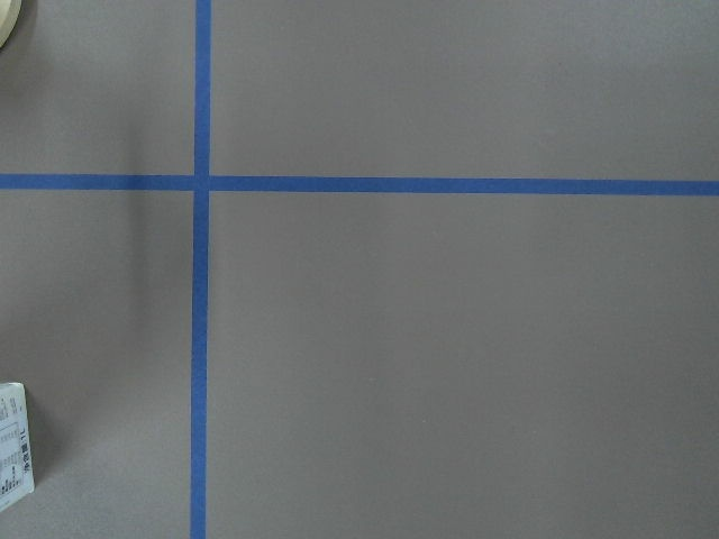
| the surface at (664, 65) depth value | 0.346 metres. |
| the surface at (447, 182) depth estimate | 0.343 metres. |
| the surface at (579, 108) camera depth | 0.345 metres. |
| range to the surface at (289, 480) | 0.341 metres. |
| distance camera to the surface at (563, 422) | 0.343 metres. |
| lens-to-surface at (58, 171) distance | 0.340 metres. |
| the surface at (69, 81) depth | 0.341 metres. |
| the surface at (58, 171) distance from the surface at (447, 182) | 0.254 metres. |
